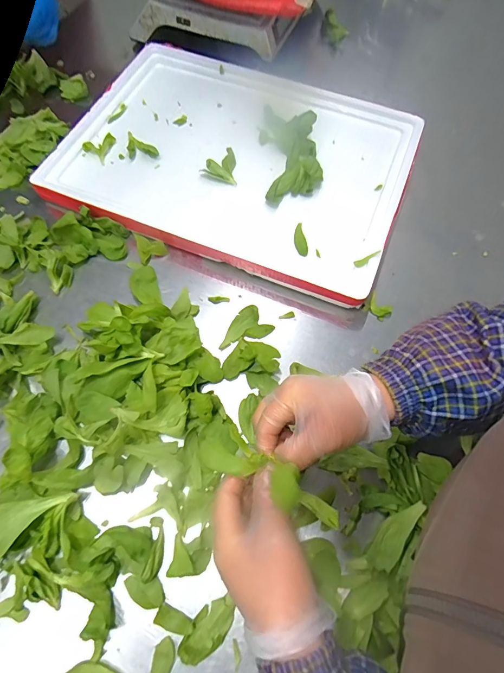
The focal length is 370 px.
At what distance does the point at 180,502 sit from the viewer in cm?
42.0

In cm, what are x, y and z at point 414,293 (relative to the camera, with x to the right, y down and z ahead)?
(23.7, -6.3, 54.5)

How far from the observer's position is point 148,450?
1.388ft

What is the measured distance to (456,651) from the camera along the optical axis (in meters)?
0.187

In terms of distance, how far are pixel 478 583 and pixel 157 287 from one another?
471mm

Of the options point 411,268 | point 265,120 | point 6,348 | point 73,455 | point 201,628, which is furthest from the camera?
point 265,120

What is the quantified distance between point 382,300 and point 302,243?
14.0cm

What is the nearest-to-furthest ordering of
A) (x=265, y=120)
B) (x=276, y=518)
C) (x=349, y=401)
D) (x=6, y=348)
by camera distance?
(x=276, y=518) → (x=349, y=401) → (x=6, y=348) → (x=265, y=120)

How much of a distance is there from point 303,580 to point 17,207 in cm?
66.0

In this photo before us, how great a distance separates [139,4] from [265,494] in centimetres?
115.5

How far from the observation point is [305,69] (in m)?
0.888

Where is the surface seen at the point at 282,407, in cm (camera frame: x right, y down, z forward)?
(2.5, 5.9, 31.3)

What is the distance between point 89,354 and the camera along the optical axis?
1.568ft

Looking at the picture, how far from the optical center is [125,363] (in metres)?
0.458

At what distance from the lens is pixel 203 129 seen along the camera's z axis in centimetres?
65.0

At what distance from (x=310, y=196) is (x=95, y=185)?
340mm

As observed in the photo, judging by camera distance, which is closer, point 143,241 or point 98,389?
point 98,389

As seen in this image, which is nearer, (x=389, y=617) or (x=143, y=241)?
(x=389, y=617)

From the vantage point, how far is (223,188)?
601 mm

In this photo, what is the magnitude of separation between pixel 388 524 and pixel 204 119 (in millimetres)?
672

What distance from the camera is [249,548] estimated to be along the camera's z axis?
0.266 m

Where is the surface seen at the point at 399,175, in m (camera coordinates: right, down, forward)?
(0.239, -0.261, 0.607)

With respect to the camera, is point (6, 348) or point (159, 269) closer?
point (6, 348)
